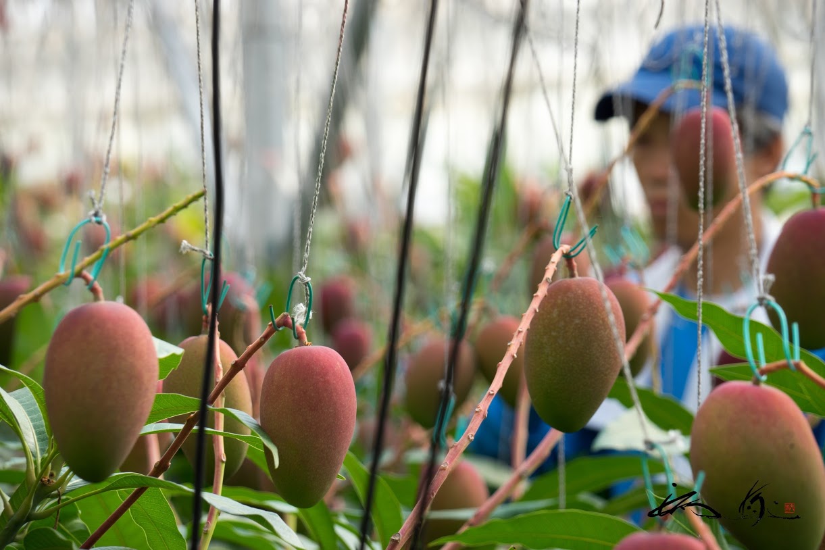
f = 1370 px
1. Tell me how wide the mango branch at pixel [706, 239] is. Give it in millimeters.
Approximately 11 millimeters
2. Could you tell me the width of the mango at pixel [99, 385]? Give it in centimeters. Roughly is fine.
Approximately 7 centimeters
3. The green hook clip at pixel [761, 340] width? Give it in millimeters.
Approximately 35 millimeters
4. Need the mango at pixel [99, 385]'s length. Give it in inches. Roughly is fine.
Approximately 4 inches
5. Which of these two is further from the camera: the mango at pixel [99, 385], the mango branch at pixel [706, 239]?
The mango branch
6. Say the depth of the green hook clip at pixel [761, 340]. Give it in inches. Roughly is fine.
Approximately 36 inches
